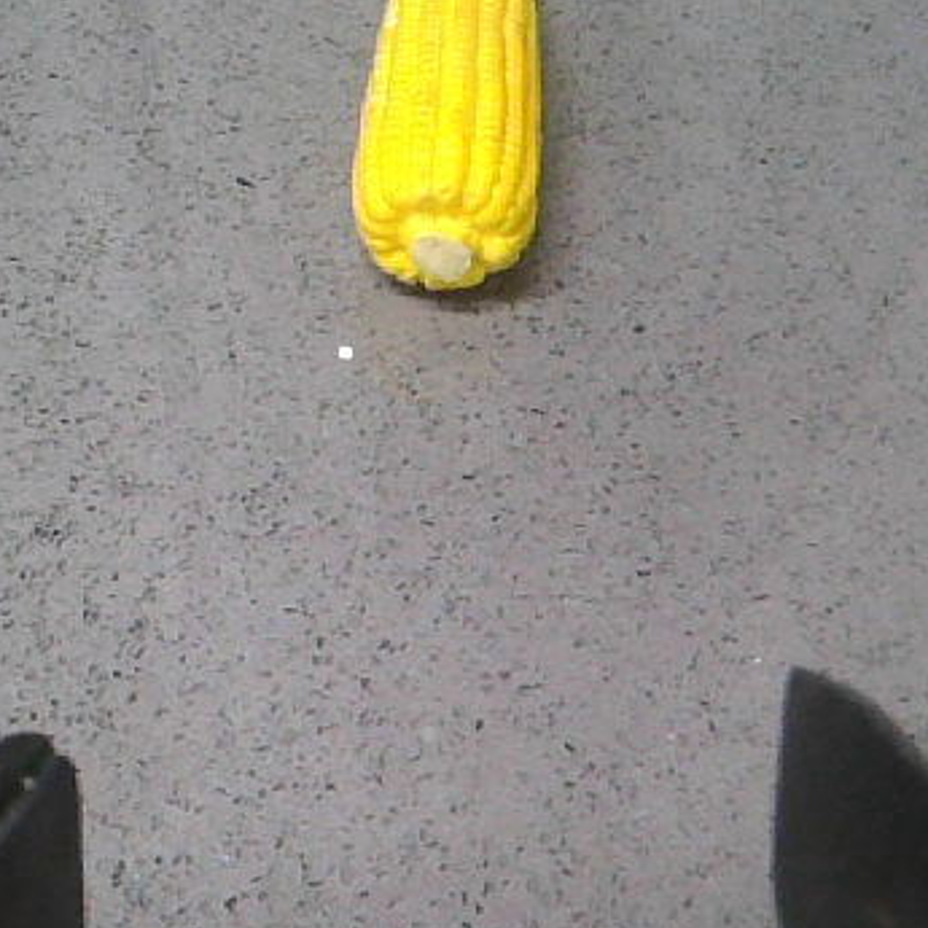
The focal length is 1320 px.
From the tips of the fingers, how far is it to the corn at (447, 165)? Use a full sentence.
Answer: The gap from the gripper tips to the corn at (447, 165) is around 25 centimetres.
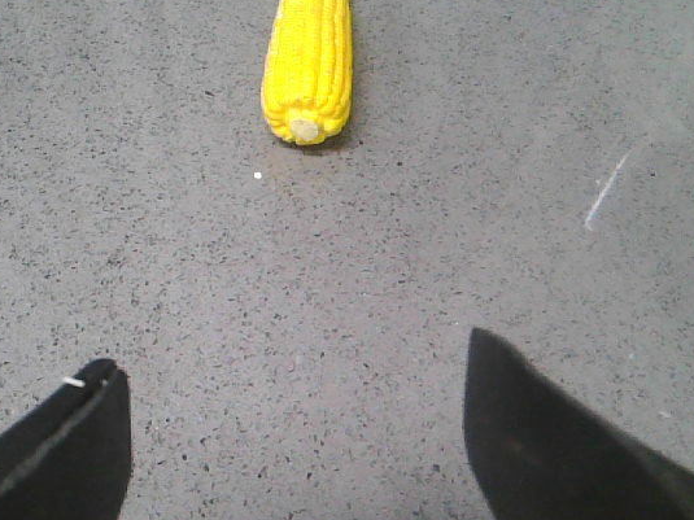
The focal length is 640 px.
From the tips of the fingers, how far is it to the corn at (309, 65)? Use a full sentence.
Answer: The gap from the gripper tips to the corn at (309, 65) is around 27 centimetres.
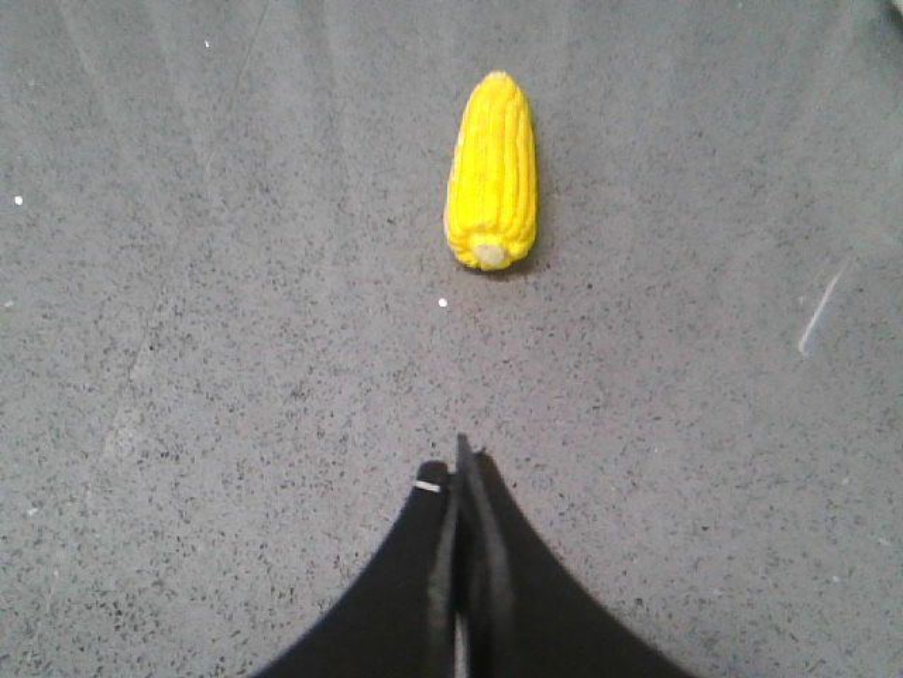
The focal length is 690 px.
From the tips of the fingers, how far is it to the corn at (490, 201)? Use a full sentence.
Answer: The gap from the gripper tips to the corn at (490, 201) is around 27 centimetres.
